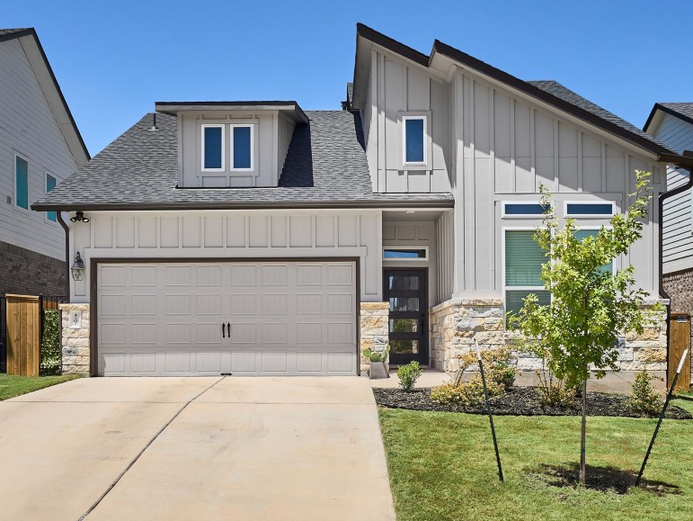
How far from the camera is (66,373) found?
15712 mm

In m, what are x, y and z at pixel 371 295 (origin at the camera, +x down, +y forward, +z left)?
(0.69, 15.62, -0.50)

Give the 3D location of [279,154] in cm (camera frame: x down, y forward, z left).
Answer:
(-227, 1683, 144)

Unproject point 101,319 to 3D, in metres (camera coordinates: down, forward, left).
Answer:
(1.18, 15.78, 4.89)

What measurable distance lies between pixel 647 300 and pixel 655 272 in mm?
638

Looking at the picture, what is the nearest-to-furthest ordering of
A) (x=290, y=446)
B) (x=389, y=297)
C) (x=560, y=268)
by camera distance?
(x=560, y=268) → (x=290, y=446) → (x=389, y=297)

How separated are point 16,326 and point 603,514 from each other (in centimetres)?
1243

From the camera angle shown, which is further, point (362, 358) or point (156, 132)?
point (156, 132)

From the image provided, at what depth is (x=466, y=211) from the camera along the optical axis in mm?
15232

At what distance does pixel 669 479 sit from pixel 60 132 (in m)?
21.7

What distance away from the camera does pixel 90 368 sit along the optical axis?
15666 mm

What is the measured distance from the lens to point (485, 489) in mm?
7930

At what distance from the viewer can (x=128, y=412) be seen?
1163 cm

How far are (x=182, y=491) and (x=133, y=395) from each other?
526 cm

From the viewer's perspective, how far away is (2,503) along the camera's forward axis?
7803 millimetres

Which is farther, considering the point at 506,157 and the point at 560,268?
the point at 506,157

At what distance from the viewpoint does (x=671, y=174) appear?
2381cm

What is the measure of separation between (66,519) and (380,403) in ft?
18.6

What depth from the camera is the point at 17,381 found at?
14.4m

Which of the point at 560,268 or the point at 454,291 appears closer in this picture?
the point at 560,268

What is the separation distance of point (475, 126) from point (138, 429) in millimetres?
8567

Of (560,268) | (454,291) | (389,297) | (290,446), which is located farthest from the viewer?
(389,297)

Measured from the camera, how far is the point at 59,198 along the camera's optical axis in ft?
51.3
